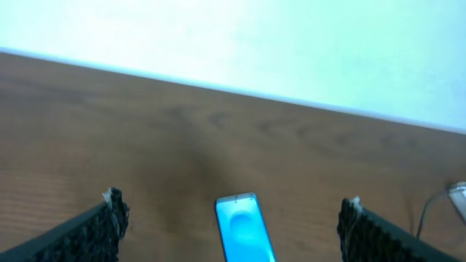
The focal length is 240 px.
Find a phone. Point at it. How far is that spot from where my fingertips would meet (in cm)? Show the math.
Where the fingertips would meet: pixel (232, 214), depth ≈ 9.5 cm
Phone: pixel (242, 225), depth ≈ 37.7 cm
Ahead = object depth - fingertip depth = 37.7 - 9.5 = 28.2 cm
Right of the fingertips ≈ 1.2 cm
Down from the fingertips ≈ 11.7 cm
Distance = √(ahead² + right² + down²) = √(28.2² + 1.2² + 11.7²) = 30.6 cm
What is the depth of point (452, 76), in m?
0.561
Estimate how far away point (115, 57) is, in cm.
51.0
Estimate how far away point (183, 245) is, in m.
0.346
